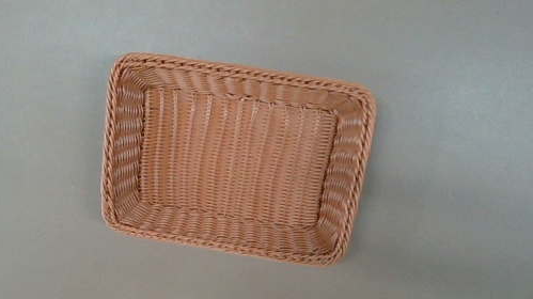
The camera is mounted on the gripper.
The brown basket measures 241 millimetres across.
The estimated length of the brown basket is 344 millimetres.
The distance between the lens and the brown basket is 603 millimetres.
